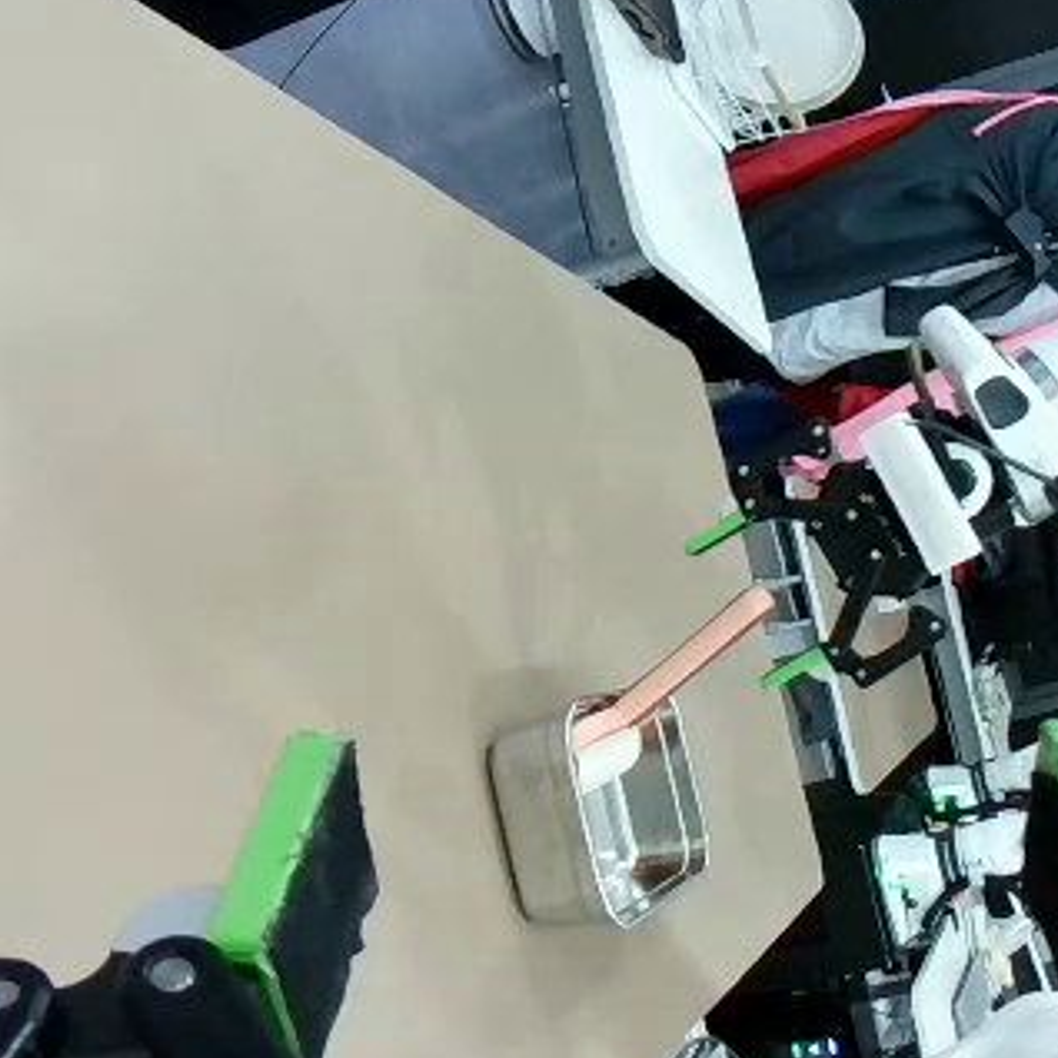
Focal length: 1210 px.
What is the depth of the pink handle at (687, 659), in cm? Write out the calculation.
Real span: about 13.6 cm
Endpoints: (575, 748), (771, 593)
Apparent span = sqrt((771 - 575)^2 + (748 - 593)^2) = 250 px
Distance = focal length * real span / apparent span = 1210 * 13.6 / 250 = 65.8 cm
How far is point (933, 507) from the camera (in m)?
0.55
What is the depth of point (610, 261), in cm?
134.8
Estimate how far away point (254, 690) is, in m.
0.47
